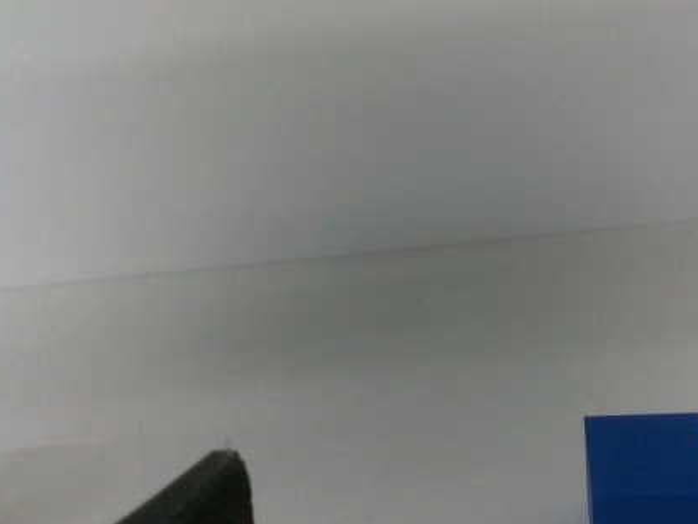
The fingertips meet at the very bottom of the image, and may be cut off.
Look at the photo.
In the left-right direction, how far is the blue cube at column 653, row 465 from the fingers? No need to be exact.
Right 7 centimetres.
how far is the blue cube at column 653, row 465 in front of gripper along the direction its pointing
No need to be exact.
16 centimetres.
